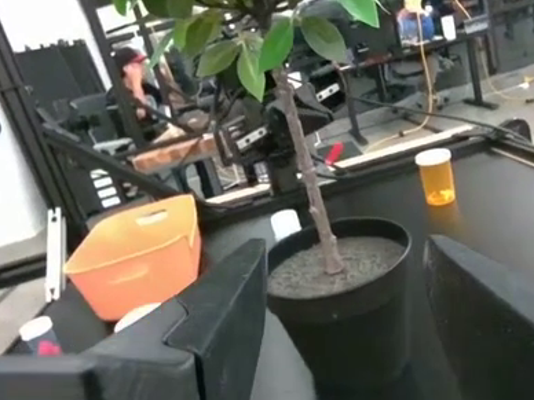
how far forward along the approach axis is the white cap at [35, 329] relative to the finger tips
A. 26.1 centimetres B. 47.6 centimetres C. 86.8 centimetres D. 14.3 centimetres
A.
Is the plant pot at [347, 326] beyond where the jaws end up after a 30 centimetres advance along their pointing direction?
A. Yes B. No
B.
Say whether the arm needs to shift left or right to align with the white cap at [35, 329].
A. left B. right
A.
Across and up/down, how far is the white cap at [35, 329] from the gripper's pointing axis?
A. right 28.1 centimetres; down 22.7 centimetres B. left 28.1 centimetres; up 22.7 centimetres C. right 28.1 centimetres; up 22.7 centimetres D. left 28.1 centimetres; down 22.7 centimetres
D.
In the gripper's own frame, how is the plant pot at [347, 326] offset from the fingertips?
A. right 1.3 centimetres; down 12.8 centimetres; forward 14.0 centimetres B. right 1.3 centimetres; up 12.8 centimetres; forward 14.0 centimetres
A.
